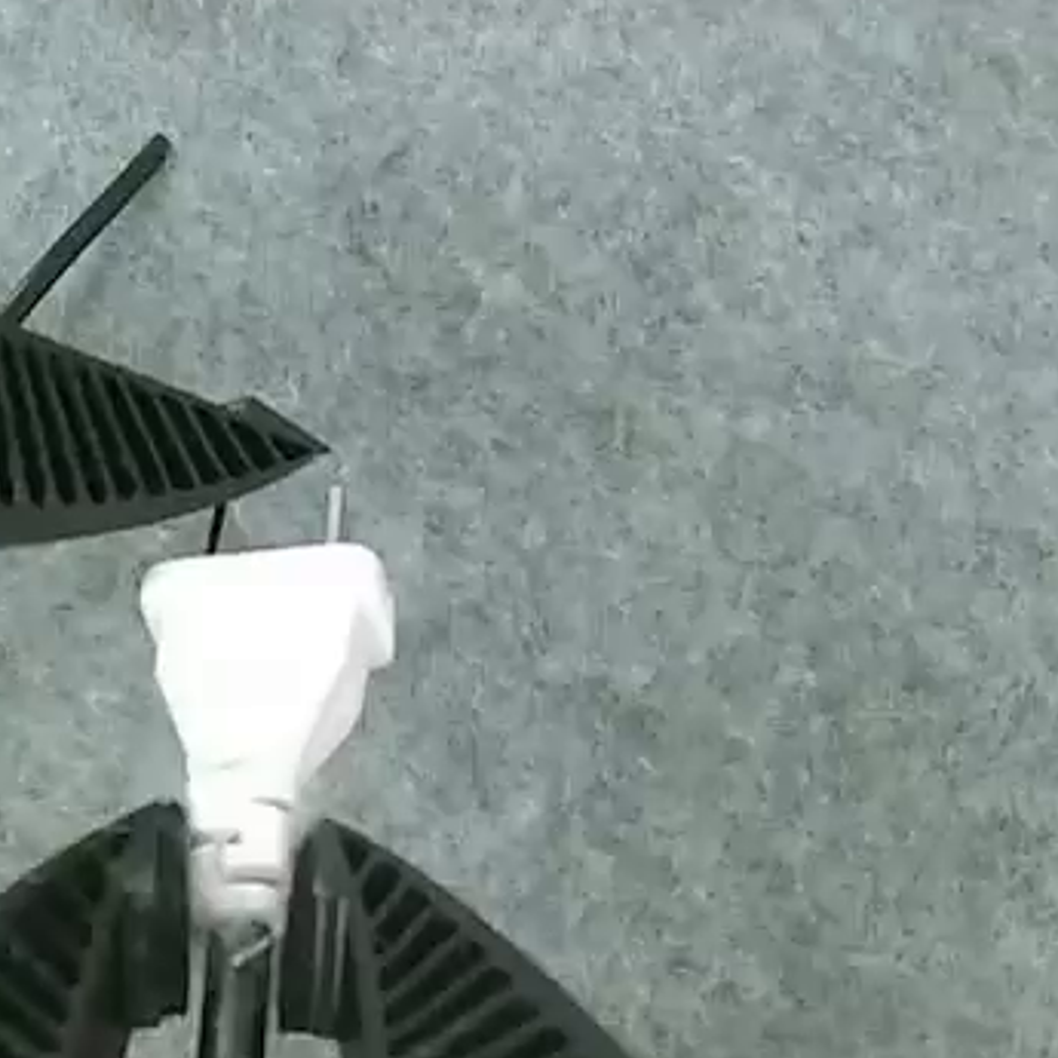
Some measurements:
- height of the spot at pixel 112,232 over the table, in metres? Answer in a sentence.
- Its height is 0.000 metres.
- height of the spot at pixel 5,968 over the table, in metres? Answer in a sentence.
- It's 0.194 metres up.
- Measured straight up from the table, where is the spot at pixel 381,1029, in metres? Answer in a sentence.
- Its height is 0.202 metres.
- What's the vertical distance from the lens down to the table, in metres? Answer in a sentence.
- It's 0.302 metres up.
